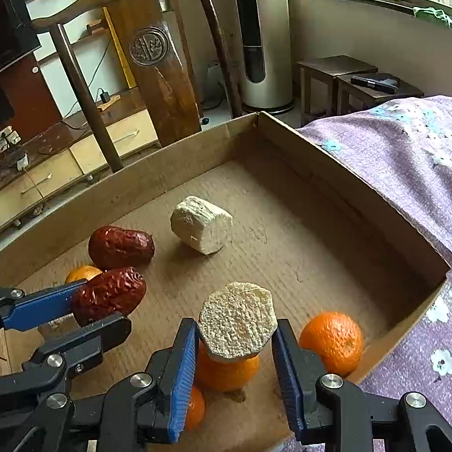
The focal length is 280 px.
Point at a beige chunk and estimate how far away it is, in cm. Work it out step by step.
Position in the image: (237, 320)
Edges: (229, 283), (245, 358)
Size in the image = √((245 - 229)² + (358 - 283)²) = 77 px
Physical size ≈ 3.1 cm
Depth = focal length · physical size / size in the image = 280 · 3.1 / 77 = 11.3 cm
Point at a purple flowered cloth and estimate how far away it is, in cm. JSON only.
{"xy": [440, 176], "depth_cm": 22.7}
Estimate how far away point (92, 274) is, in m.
0.169
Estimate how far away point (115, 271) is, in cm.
14.1
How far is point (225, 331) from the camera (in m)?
0.109
